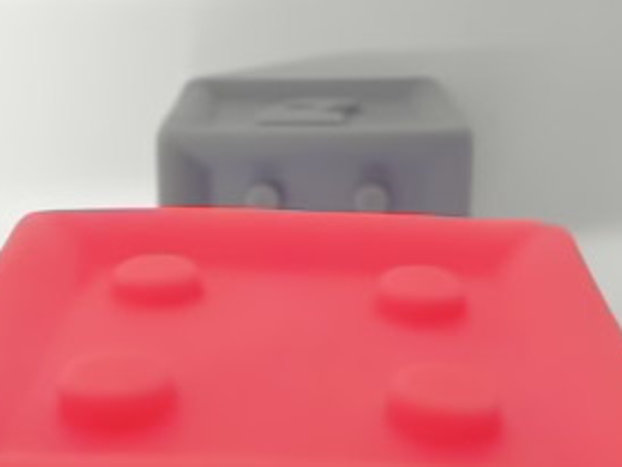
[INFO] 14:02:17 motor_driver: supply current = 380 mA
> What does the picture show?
A red block with four round bumps is in the foreground, with a blurry grey block behind it against a pale background.
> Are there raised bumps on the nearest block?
Yes, the nearest block has raised round bumps.
> Where along the depth axis is the point at (485, 16), counting from the camera? (in inches)
9.5 inches
> Which is the more faraway one, the point at (456, 183) or the point at (370, 228)?
the point at (456, 183)
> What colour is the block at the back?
The block at the back is grey.
> Which one's further back, the point at (467, 267) or the smaller-looking grey cube near (318, 145)?
the smaller-looking grey cube near (318, 145)
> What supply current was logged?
380 mA
> Is the point at (575, 43) nearer than 20 inches to the camera or not? Yes or no?
yes
